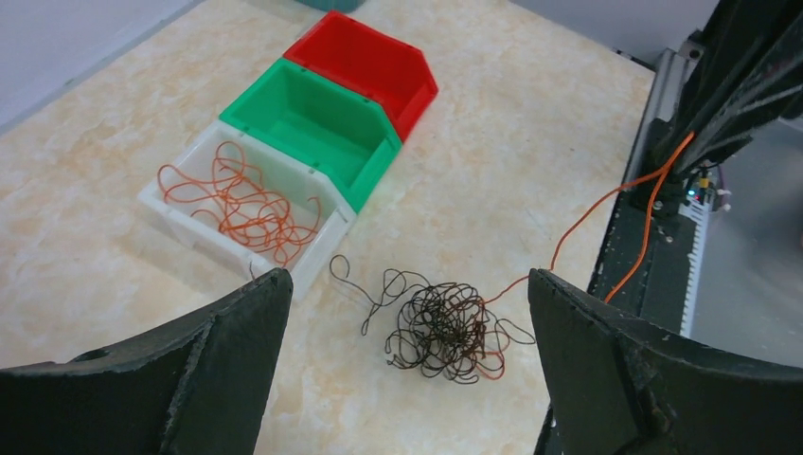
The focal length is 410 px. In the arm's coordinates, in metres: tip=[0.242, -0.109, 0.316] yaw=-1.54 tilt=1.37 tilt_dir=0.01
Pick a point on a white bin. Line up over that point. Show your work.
White bin: at (291, 179)
Spot straight below the gripper: (381, 390)
Offset right in the picture ≈ -0.110 m
Offset up in the picture ≈ 0.210 m
Picture right, in the arm's axes = (cos(yaw), sin(yaw)) = (cos(-1.54), sin(-1.54)) = (0.031, -1.000)
Picture up, in the arm's axes = (-sin(yaw), cos(yaw)) = (1.000, 0.031)
Move = offset right × picture right + offset up × picture up = -0.110 × (0.031, -1.000) + 0.210 × (1.000, 0.031) = (0.207, 0.117) m
New position = tip + move = (0.242, -0.109) + (0.207, 0.117) = (0.449, 0.008) m
Length of the move = √(0.207² + 0.117²) = 0.238 m
Lined up before moving (within 0.02 m)? 0.238 ≥ 0.02, so no
